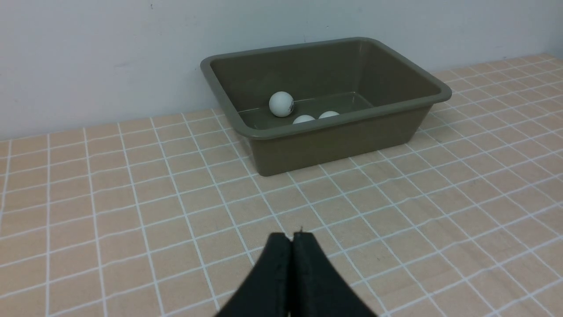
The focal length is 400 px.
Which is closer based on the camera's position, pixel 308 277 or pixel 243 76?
pixel 308 277

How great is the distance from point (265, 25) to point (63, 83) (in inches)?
11.86

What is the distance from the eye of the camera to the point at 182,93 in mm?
631

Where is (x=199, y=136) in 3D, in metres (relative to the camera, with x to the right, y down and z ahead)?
(-0.125, -0.041, 0.594)

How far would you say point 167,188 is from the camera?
19.67 inches

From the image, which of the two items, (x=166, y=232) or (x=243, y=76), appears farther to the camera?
(x=243, y=76)

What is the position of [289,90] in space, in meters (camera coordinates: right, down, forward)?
(0.011, -0.122, 0.663)

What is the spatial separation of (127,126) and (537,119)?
26.63 inches

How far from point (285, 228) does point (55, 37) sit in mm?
387

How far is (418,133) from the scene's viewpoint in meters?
0.624

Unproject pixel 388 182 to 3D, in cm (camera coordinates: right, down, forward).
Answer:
(13.9, 2.5, 52.4)

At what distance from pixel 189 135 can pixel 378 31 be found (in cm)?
37.2

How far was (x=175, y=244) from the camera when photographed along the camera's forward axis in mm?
430

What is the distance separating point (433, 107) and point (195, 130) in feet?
1.348

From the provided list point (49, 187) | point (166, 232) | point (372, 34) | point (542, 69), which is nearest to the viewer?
point (166, 232)

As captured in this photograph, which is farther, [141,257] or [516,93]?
[516,93]

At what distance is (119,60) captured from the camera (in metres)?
0.566

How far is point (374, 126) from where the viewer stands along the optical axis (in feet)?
1.704

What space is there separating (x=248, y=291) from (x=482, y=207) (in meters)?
0.486

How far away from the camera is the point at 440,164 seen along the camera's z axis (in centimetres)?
56.1

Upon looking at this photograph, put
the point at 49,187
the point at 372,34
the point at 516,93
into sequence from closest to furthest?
the point at 49,187 → the point at 372,34 → the point at 516,93

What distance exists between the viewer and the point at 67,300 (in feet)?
1.222

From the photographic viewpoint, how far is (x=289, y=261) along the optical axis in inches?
3.80
